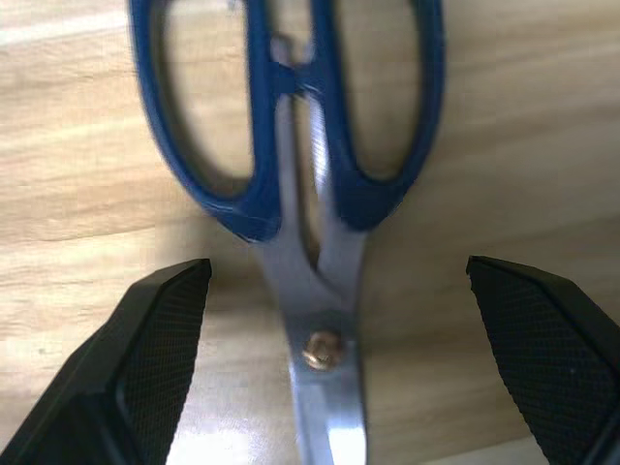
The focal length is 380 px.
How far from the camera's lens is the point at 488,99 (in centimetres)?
10.3

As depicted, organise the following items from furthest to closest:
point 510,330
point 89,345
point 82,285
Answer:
point 82,285 → point 510,330 → point 89,345

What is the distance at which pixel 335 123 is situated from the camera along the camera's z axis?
95 millimetres

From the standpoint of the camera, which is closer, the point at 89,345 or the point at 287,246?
the point at 89,345

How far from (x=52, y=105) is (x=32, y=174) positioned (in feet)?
0.06

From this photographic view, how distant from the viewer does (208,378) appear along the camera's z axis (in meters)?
0.10

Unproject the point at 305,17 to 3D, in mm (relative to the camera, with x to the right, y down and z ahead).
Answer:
(-1, -56, 97)

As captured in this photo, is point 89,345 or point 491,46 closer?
point 89,345

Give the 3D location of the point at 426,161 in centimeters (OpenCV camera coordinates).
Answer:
(3.1, -2.0, 10.2)

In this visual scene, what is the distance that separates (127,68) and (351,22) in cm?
6.0

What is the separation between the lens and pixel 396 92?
0.10 m

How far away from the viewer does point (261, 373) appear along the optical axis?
4.09 inches

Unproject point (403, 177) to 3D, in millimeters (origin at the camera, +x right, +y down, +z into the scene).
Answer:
(24, -14, 97)

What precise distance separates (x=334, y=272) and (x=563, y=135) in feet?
0.25

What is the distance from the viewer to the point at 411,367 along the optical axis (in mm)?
102

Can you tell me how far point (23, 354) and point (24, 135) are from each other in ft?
0.20

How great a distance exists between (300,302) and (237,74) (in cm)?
6.2

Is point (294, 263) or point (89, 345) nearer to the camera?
point (89, 345)

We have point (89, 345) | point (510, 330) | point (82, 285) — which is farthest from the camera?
point (82, 285)

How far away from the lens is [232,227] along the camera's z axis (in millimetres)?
95

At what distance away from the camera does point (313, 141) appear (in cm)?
9.5

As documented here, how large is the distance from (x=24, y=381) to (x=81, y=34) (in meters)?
0.10

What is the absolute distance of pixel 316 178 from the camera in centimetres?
9.7
